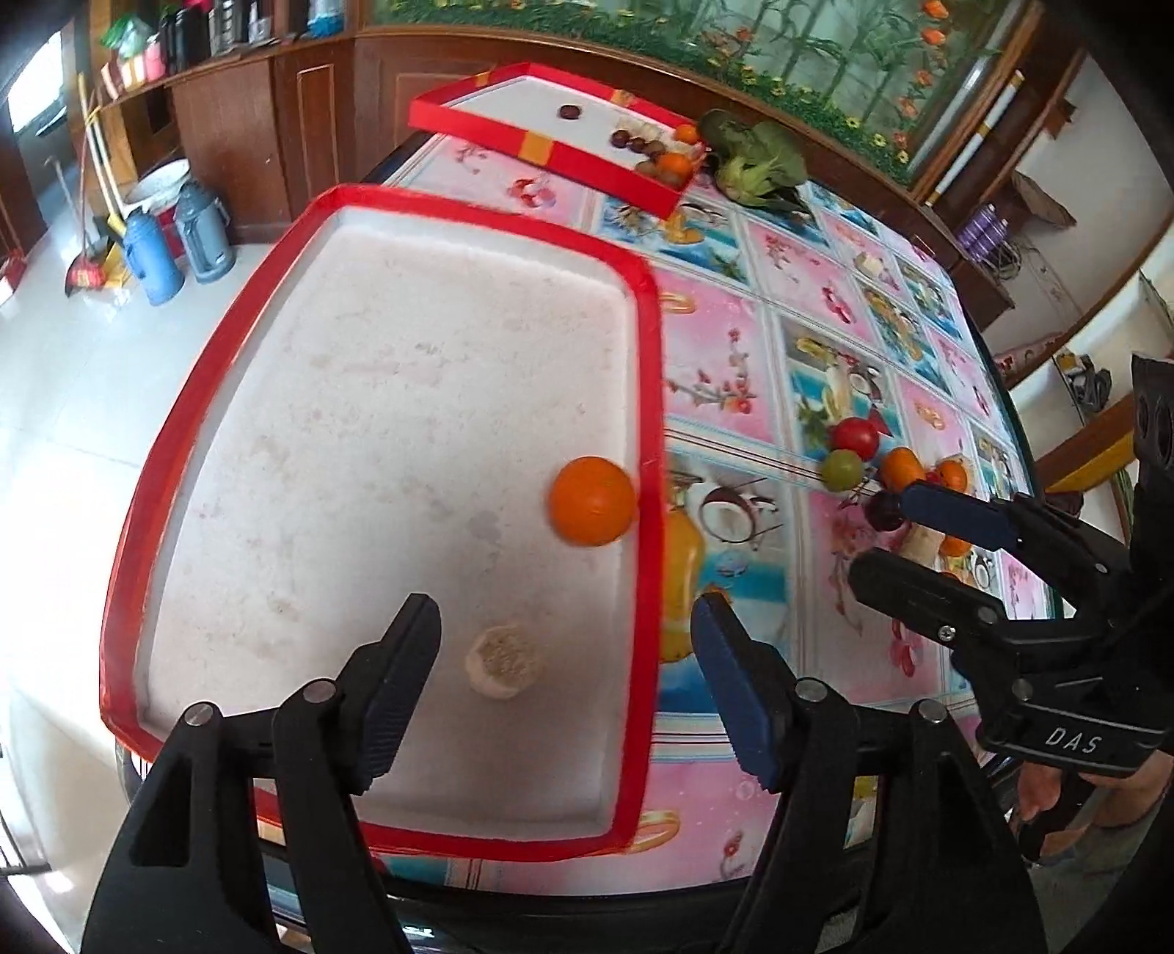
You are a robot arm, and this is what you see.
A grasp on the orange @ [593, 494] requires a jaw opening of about 3.5 centimetres.
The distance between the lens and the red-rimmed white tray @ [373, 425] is 18.2 centimetres.
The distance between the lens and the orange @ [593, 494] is 16.9 centimetres.
